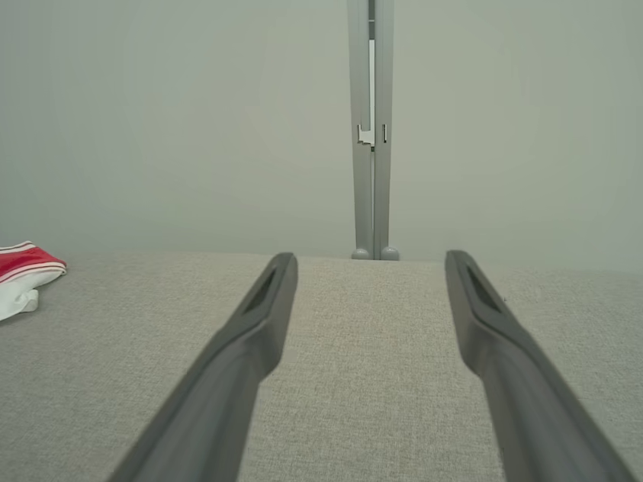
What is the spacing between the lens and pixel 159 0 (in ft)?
1.982

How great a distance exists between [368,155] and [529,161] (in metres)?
0.273

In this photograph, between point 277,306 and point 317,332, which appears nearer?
point 277,306

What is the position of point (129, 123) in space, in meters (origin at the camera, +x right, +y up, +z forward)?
(-0.348, 0.213, 0.704)

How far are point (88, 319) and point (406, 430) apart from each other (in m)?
0.304

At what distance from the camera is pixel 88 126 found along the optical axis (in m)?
0.719

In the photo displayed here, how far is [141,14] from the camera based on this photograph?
0.618 metres

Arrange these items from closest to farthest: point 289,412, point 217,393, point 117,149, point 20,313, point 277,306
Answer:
point 217,393, point 277,306, point 289,412, point 20,313, point 117,149

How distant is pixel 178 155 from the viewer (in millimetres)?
715

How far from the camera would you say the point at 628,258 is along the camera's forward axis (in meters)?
0.633

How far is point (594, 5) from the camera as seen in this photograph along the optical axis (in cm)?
46.7

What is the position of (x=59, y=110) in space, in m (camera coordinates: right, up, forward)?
(-0.480, 0.241, 0.714)

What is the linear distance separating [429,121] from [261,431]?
1.768ft

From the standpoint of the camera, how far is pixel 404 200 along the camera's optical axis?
0.686 meters

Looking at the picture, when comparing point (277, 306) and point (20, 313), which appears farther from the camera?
point (20, 313)

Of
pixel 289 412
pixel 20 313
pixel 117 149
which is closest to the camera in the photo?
pixel 289 412

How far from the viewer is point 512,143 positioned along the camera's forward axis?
23.32 inches

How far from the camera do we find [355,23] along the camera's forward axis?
57.2cm

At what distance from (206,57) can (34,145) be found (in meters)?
0.399

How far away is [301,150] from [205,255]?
28.4 cm

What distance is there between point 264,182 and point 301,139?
110 millimetres

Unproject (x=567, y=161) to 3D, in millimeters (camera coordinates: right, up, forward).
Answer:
(406, 131, 576)

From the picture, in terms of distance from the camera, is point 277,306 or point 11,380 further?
point 11,380
